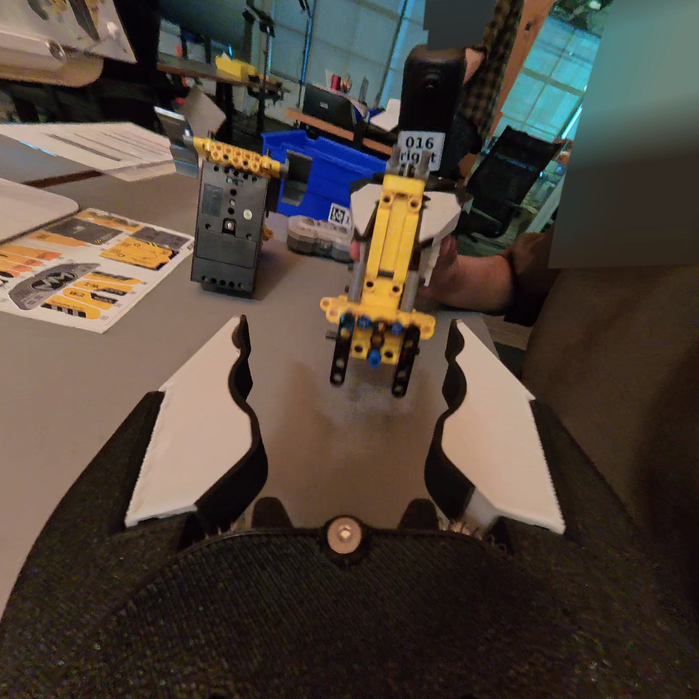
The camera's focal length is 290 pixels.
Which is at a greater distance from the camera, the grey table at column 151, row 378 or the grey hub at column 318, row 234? The grey hub is farther.
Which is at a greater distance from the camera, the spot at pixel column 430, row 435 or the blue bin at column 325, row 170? The blue bin at column 325, row 170 is farther.
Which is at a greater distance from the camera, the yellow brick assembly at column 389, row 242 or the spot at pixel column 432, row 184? The spot at pixel column 432, row 184 is farther.
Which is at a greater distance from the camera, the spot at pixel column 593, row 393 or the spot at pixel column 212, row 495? The spot at pixel column 593, row 393 is farther.
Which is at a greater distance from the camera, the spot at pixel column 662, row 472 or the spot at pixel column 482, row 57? The spot at pixel column 482, row 57 is farther.
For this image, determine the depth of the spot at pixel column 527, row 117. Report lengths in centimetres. Depth: 476.8 cm.
